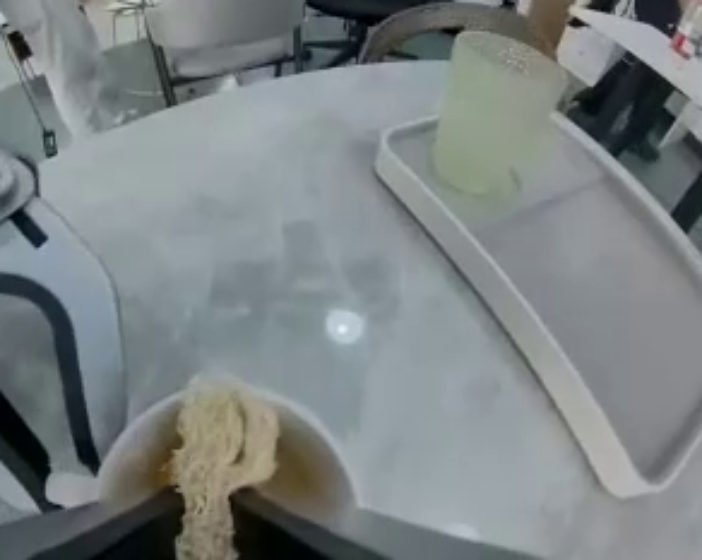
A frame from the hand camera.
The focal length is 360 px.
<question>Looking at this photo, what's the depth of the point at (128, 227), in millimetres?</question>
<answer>Roughly 249 millimetres.</answer>
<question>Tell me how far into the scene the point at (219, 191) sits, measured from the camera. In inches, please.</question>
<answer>Roughly 11.2 inches.</answer>
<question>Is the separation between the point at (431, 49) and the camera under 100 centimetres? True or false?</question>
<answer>False.</answer>
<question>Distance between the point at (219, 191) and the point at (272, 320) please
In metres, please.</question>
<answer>Roughly 0.129 metres.</answer>
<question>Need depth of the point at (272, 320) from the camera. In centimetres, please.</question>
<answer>Roughly 22.8 centimetres.</answer>
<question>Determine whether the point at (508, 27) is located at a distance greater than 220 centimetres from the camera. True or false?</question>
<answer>False.</answer>
